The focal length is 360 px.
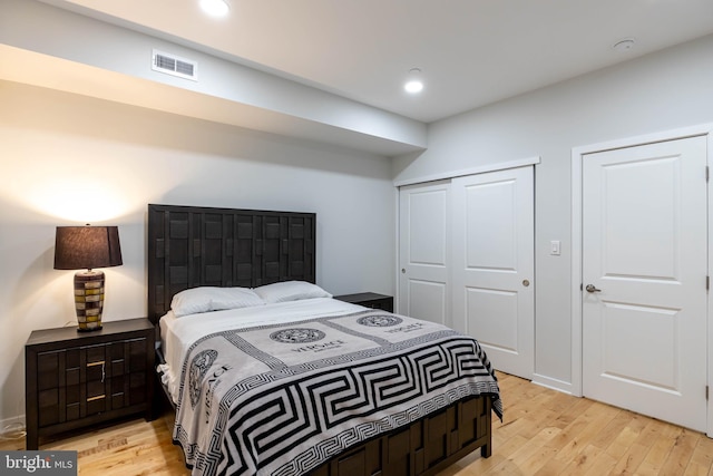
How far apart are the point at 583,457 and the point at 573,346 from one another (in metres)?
1.04

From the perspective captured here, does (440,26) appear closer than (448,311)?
Yes

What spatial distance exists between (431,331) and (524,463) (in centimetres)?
89

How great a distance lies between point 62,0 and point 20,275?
1782mm

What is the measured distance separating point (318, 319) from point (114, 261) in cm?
148

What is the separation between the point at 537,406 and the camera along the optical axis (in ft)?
9.16

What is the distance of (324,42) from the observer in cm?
247

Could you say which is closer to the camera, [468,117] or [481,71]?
[481,71]

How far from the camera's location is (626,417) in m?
2.61

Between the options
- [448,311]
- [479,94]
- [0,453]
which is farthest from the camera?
[448,311]

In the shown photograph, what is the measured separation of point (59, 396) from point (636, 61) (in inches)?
180

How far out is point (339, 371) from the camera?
5.38 ft

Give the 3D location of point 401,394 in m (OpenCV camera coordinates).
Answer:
(0.22, 0.76, 1.75)

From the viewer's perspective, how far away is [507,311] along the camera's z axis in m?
3.46

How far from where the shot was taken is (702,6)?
2.07 m

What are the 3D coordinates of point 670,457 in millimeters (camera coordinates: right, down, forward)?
(1847, 1292, 2117)

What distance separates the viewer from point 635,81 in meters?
2.67

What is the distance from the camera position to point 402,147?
416cm

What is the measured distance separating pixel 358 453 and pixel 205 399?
2.38 feet

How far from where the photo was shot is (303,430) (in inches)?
57.0

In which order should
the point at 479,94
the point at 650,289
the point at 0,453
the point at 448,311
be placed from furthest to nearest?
the point at 448,311 > the point at 479,94 > the point at 650,289 > the point at 0,453

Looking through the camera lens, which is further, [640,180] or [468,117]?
[468,117]

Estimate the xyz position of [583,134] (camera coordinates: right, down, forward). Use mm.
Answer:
(1849, -845, 2932)
